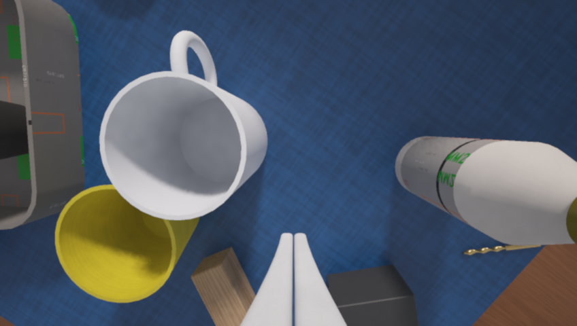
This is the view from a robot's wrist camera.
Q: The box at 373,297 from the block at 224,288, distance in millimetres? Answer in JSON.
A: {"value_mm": 136}
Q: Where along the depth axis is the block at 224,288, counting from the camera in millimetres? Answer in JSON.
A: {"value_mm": 248}
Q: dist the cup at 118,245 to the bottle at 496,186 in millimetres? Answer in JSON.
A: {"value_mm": 290}
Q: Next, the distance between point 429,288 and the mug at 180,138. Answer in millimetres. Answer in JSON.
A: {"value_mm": 301}
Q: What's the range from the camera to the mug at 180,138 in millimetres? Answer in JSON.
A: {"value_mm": 265}
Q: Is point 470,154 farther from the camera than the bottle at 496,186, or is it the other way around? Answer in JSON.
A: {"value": "point 470,154"}
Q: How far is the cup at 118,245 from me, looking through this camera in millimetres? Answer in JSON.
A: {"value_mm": 242}
